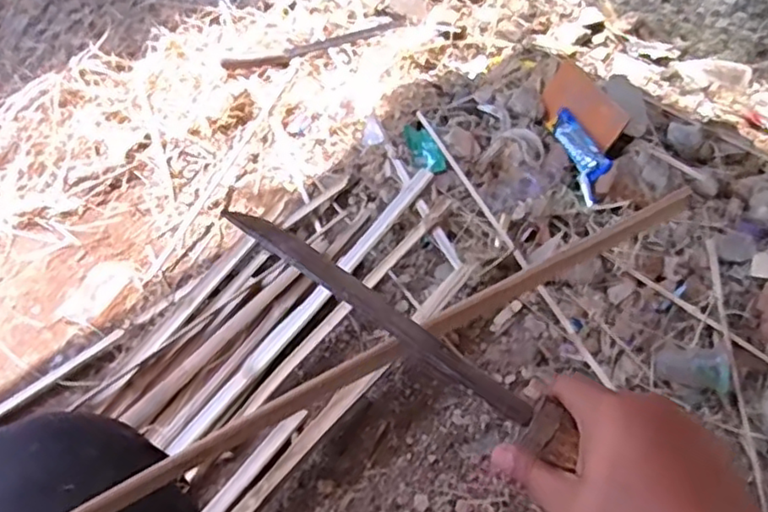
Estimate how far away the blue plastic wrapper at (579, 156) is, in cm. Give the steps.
Opposite edges: (557, 115), (596, 201)
True size ≈ 16.1 cm
Size in the image = √((596 - 557)² + (201 - 115)²) = 94 px
Focal length ≈ 640 px
Distance = focal length × true size / size in the image = 640 × 16.1 / 94 = 109.6 cm
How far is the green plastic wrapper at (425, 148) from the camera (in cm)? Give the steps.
Opposite edges: (408, 124), (437, 174)
True size ≈ 10.4 cm
Size in the image = √((437 - 408)² + (174 - 124)²) = 58 px
Distance = focal length × true size / size in the image = 640 × 10.4 / 58 = 114.8 cm
